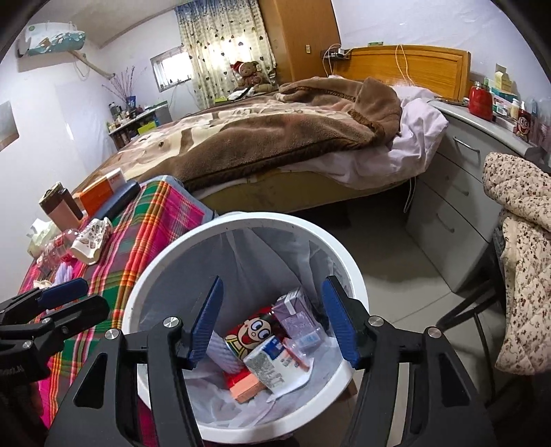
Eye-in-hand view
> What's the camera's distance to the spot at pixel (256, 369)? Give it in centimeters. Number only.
19.6
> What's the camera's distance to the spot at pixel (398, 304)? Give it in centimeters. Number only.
59.1
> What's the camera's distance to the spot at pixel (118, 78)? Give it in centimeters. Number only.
170.6
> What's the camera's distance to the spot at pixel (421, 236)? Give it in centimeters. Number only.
69.5
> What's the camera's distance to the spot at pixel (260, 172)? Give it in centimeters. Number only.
60.8
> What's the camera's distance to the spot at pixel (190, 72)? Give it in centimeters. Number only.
198.3
